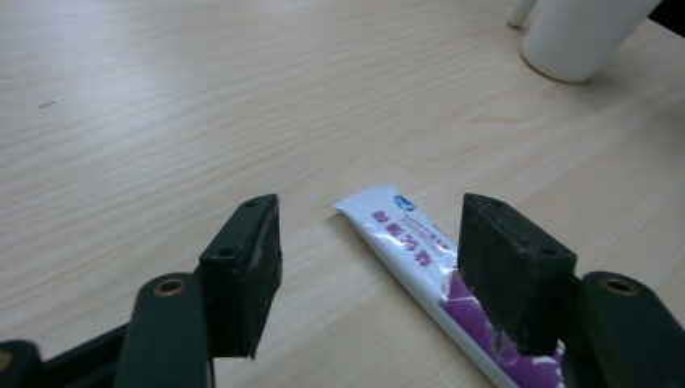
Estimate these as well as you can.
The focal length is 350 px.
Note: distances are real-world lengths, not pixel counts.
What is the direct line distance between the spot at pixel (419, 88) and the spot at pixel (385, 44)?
0.062 m
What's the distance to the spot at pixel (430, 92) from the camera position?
0.277 m
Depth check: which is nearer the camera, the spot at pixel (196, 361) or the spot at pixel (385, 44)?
the spot at pixel (196, 361)
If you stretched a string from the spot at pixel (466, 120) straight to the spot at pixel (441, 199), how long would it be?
0.083 m
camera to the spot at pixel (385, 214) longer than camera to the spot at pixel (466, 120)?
no
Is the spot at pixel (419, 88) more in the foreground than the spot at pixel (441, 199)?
no
